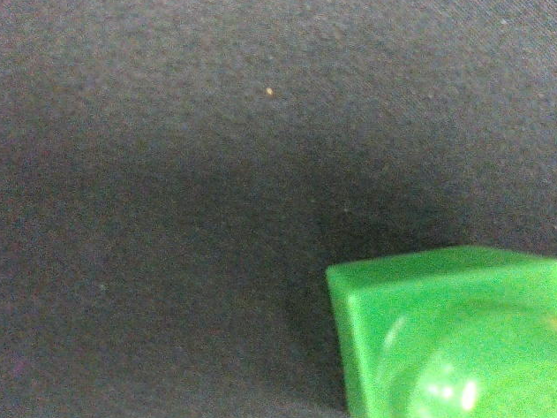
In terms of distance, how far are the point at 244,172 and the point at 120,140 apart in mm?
27

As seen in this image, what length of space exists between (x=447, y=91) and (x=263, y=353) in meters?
0.068

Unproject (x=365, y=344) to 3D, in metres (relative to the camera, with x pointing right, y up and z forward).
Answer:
(0.012, -0.019, 0.077)

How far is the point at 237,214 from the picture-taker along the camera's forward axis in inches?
4.52

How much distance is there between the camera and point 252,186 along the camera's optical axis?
0.115m

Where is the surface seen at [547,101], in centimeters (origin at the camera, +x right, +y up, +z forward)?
(5.6, 2.3, 11.4)

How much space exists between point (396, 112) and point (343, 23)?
0.072 feet

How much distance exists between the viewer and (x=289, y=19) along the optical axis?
11.5cm

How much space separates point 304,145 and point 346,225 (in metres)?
0.019

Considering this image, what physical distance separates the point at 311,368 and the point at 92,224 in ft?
0.183

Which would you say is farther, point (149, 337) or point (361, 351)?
point (149, 337)

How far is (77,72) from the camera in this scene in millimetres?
115

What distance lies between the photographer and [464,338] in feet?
0.205

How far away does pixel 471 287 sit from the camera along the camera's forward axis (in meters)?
0.077

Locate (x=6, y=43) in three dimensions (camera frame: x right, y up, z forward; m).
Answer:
(-0.058, 0.035, 0.116)

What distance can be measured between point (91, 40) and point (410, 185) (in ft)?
0.244

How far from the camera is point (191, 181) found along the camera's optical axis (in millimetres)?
115

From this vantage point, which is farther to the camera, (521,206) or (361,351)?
(521,206)

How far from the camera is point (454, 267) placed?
0.084 metres

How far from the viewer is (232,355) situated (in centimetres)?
11.5
